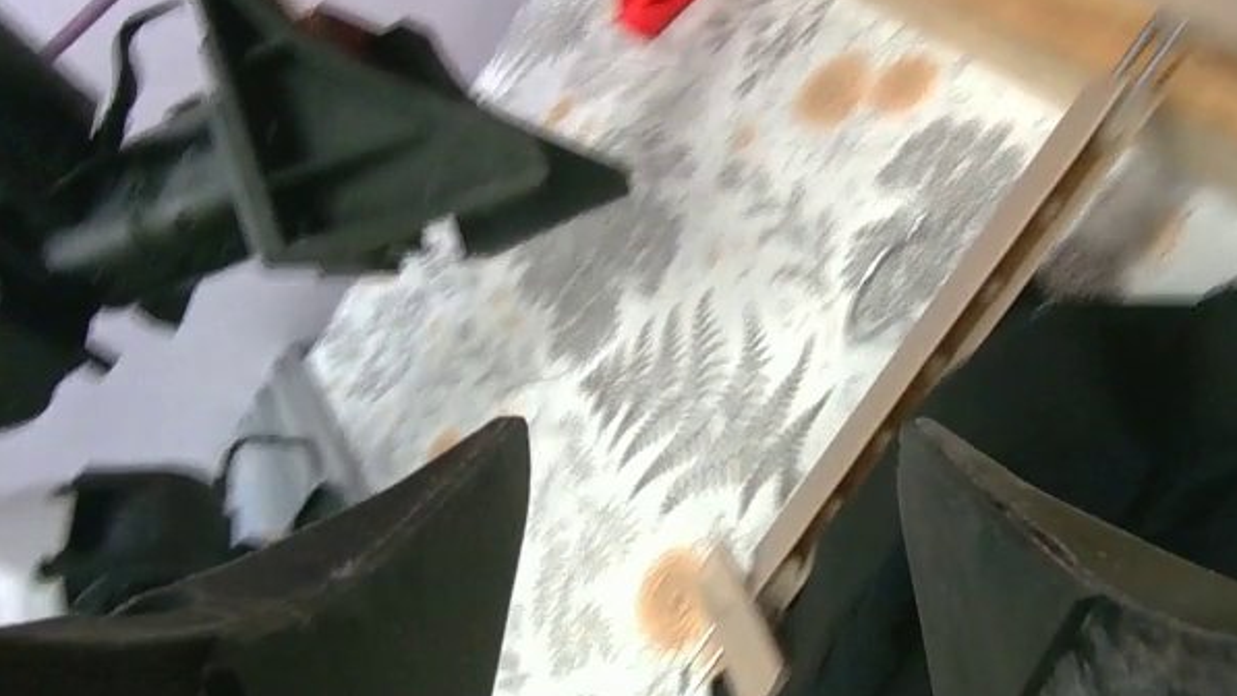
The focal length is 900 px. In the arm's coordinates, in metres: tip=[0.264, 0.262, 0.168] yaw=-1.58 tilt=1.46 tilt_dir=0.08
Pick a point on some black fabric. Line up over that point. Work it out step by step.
Black fabric: at (1163, 411)
Going straight down, the gripper lands at: (1092, 614)
Error right in the image ≈ 0.044 m
Error up in the image ≈ 0.032 m
Image right, in the arm's axes = (cos(yaw), sin(yaw)) = (cos(-1.58), sin(-1.58)) = (-0.009, -1.000)
Image up, in the arm's axes = (-sin(yaw), cos(yaw)) = (1.000, -0.009)
Move = error right * image right + error up * image up = 0.044 * (-0.009, -1.000) + 0.032 * (1.000, -0.009) = (0.032, -0.044) m
Target = tip + move = (0.264, 0.262) + (0.032, -0.044) = (0.296, 0.218) m
Length of the move = sqrt(0.032^2 + (-0.044)^2) = 0.054 m
Lined up to begin with (within 0.02 m)? 0.054 >= 0.02, so no
